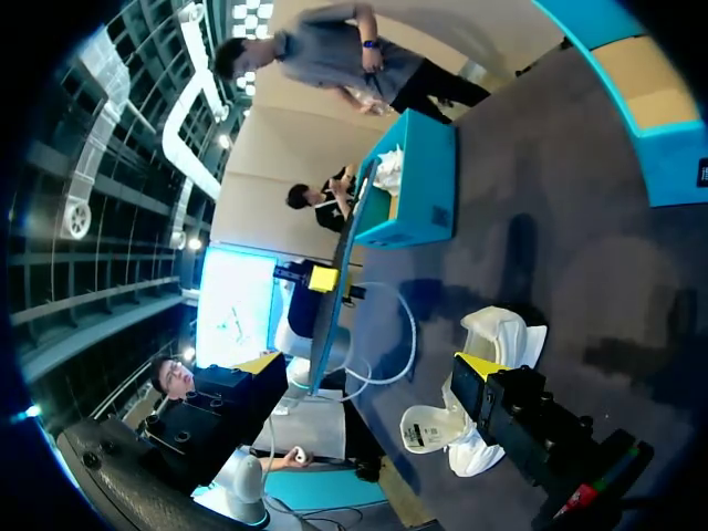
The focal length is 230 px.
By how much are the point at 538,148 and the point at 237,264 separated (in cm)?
196.6

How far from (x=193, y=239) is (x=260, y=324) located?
4.546 metres

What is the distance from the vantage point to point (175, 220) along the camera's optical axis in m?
3.623

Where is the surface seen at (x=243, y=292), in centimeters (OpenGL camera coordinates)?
(-101.7, -16.7, -169.0)

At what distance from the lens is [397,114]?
1.967 m

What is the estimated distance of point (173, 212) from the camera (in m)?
3.532

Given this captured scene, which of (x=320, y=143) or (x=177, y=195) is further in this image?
(x=177, y=195)

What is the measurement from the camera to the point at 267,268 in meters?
1.786

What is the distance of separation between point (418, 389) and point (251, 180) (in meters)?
2.045

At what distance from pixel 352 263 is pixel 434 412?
198.8cm

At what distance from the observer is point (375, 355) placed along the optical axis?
2.511 feet

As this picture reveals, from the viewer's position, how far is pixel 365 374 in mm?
824

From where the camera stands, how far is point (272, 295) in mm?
1785

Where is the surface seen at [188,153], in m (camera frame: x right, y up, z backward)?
(-3.398, 2.232, -2.954)

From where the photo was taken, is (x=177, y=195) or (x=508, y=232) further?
(x=177, y=195)

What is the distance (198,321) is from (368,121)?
2.456 meters

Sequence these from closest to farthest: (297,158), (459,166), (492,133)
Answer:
(492,133) < (459,166) < (297,158)

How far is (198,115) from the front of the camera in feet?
10.842

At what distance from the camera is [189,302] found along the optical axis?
440.0cm

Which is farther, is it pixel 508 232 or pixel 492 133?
pixel 492 133

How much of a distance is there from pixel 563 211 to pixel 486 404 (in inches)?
12.31

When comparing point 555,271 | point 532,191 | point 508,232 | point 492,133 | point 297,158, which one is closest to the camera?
point 555,271

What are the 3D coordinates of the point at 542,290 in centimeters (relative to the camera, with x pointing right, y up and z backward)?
(24.5, -2.6, -26.4)
